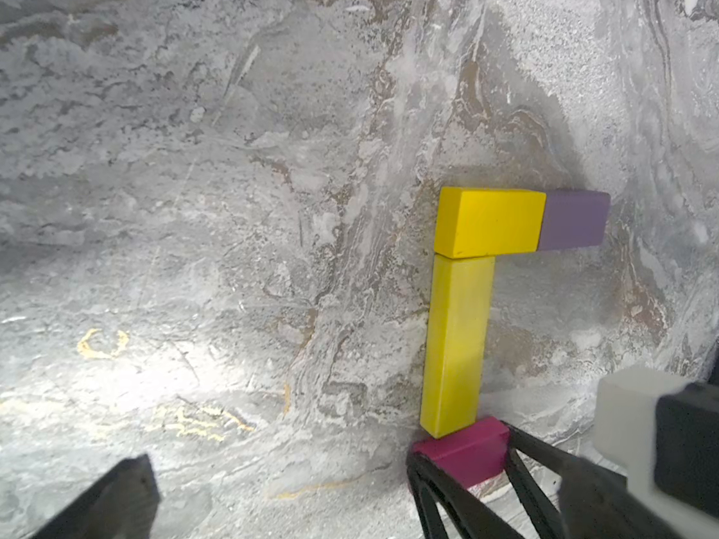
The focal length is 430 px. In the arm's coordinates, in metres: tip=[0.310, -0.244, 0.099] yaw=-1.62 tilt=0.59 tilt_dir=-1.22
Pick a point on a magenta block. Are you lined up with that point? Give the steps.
Magenta block: pixel (470, 452)
Where the gripper would land: (239, 331)
Gap right in the image ≈ 0.116 m
Gap up in the image ≈ -0.090 m
Image right, in the arm's axes = (cos(yaw), sin(yaw)) = (cos(-1.62), sin(-1.62)) = (-0.049, -0.999)
Image up, in the arm's axes = (-sin(yaw), cos(yaw)) = (0.999, -0.049)
Move = gap right × image right + gap up × image up = 0.116 × (-0.049, -0.999) + (-0.090) × (0.999, -0.049) = (-0.096, -0.111) m
Target = tip + move = (0.310, -0.244) + (-0.096, -0.111) = (0.214, -0.355) m
Length of the move = √((-0.096)² + (-0.111)²) = 0.147 m
Lined up (within 0.02 m)? 0.147 ≥ 0.02, so no
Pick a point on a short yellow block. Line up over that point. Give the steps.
Short yellow block: pixel (488, 222)
Where the gripper would land: (239, 331)
Gap right in the image ≈ 0.116 m
Gap up in the image ≈ 0.030 m
Image right, in the arm's axes = (cos(yaw), sin(yaw)) = (cos(-1.62), sin(-1.62)) = (-0.049, -0.999)
Image up, in the arm's axes = (-sin(yaw), cos(yaw)) = (0.999, -0.049)
Move = gap right × image right + gap up × image up = 0.116 × (-0.049, -0.999) + 0.030 × (0.999, -0.049) = (0.024, -0.117) m
Target = tip + move = (0.310, -0.244) + (0.024, -0.117) = (0.334, -0.361) m
Length of the move = √(0.024² + (-0.117)²) = 0.119 m
Lined up to begin with (within 0.02 m)? 0.119 ≥ 0.02, so no
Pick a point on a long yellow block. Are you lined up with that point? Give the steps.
Long yellow block: pixel (462, 287)
Where the gripper would land: (239, 331)
Gap right in the image ≈ 0.102 m
Gap up in the image ≈ 0.002 m
Image right, in the arm's axes = (cos(yaw), sin(yaw)) = (cos(-1.62), sin(-1.62)) = (-0.049, -0.999)
Image up, in the arm's axes = (-sin(yaw), cos(yaw)) = (0.999, -0.049)
Move = gap right × image right + gap up × image up = 0.102 × (-0.049, -0.999) + 0.002 × (0.999, -0.049) = (-0.003, -0.102) m
Target = tip + move = (0.310, -0.244) + (-0.003, -0.102) = (0.307, -0.346) m
Length of the move = √((-0.003)² + (-0.102)²) = 0.102 m
Lined up (within 0.02 m)? 0.102 ≥ 0.02, so no
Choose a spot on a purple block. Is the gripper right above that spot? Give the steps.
Purple block: pixel (573, 220)
Where the gripper would land: (239, 331)
Gap right in the image ≈ 0.182 m
Gap up in the image ≈ 0.023 m
Image right, in the arm's axes = (cos(yaw), sin(yaw)) = (cos(-1.62), sin(-1.62)) = (-0.049, -0.999)
Image up, in the arm's axes = (-sin(yaw), cos(yaw)) = (0.999, -0.049)
Move = gap right × image right + gap up × image up = 0.182 × (-0.049, -0.999) + 0.023 × (0.999, -0.049) = (0.014, -0.183) m
Target = tip + move = (0.310, -0.244) + (0.014, -0.183) = (0.324, -0.427) m
Length of the move = √(0.014² + (-0.183)²) = 0.184 m
Lined up (within 0.02 m)? 0.184 ≥ 0.02, so no
